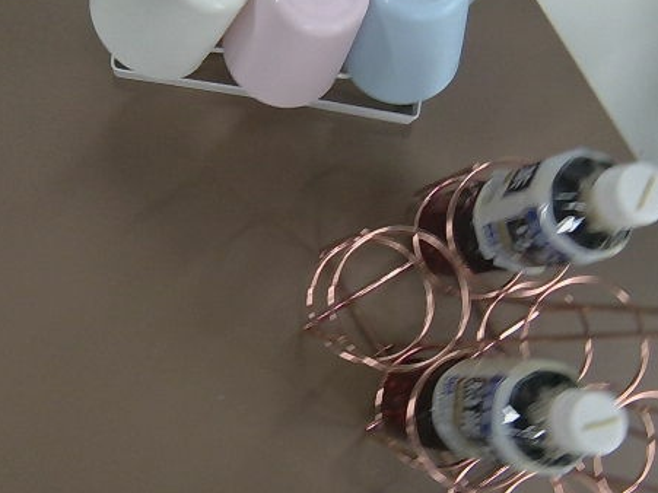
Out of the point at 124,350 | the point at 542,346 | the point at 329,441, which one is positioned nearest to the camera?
the point at 124,350

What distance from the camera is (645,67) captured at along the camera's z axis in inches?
28.90

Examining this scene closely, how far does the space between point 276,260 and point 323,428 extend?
13.2 cm

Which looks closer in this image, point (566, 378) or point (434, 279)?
point (566, 378)

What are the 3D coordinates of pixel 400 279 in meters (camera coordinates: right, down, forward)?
(0.056, 0.026, 0.533)

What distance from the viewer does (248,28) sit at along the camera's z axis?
14.29 inches

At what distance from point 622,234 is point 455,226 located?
0.436 feet

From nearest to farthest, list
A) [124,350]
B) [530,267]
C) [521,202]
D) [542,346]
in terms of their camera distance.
[521,202], [530,267], [124,350], [542,346]

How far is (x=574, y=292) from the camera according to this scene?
0.575 metres

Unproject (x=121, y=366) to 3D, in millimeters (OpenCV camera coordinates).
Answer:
(-147, 85, 470)

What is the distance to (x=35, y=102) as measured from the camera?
468mm

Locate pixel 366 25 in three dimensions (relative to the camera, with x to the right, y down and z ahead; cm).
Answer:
(2.0, -12.0, 38.0)

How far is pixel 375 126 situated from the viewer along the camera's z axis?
536 millimetres

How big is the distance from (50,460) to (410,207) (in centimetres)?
32.3

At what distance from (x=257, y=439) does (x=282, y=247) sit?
0.144m

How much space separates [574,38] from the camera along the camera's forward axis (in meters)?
0.713

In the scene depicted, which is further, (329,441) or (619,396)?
(619,396)

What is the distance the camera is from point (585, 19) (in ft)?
2.358

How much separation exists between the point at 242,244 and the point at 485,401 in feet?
0.699

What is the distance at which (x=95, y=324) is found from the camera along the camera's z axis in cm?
46.7

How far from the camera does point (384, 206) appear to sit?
53.4 cm

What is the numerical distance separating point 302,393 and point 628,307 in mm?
288

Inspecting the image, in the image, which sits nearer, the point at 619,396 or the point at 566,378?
the point at 566,378
